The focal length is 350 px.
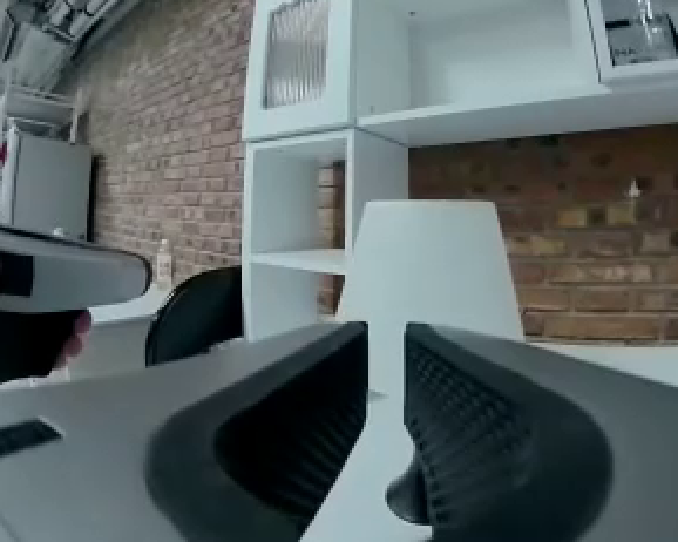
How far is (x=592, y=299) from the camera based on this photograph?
639 millimetres

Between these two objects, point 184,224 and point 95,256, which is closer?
point 95,256

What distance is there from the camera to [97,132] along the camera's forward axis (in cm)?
219.2

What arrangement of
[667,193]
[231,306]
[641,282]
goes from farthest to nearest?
[231,306] → [641,282] → [667,193]

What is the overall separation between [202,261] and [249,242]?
0.736 m

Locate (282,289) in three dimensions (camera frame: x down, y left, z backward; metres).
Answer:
(0.045, 0.131, -0.854)

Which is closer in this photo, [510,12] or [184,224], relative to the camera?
[510,12]

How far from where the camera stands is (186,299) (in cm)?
70.8

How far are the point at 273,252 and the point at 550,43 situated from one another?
755 mm

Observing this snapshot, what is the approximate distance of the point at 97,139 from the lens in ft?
7.176

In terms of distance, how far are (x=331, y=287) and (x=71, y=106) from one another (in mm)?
2895

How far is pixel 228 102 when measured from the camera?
125.1 centimetres

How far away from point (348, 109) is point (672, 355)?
746 mm

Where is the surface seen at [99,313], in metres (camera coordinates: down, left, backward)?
(0.179, 0.797, -1.145)

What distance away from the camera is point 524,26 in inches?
21.64

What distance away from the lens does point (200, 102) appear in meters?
1.365

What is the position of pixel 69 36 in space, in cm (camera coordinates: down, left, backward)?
(-173.8, 237.5, -221.8)

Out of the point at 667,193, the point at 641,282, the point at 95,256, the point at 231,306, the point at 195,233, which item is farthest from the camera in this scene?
the point at 195,233

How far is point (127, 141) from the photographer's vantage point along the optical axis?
1837 mm

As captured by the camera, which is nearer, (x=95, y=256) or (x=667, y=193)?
(x=95, y=256)

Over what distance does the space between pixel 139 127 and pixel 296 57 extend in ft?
5.057

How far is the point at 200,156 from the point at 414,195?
3.185 ft

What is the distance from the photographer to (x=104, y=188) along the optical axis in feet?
6.817
